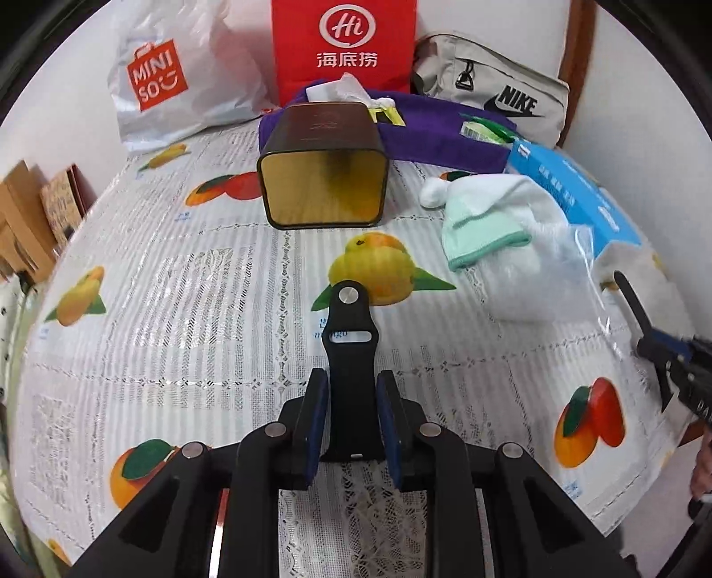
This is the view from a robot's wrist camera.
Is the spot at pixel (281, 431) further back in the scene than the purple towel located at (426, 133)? No.
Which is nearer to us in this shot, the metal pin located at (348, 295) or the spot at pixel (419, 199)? That would be the metal pin located at (348, 295).
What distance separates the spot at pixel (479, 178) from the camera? Roughly 16.6 cm from the viewpoint.
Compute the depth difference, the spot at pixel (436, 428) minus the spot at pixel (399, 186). Estimated -14.7 cm.
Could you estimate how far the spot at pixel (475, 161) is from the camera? The camera is 24.7 cm from the spot at pixel (475, 161).
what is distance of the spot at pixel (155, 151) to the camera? Somewhere near 29.0 cm.
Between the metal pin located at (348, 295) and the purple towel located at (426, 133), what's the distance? Close to 20.6 cm.
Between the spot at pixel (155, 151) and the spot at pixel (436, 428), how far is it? Around 48.6 cm, point to point.
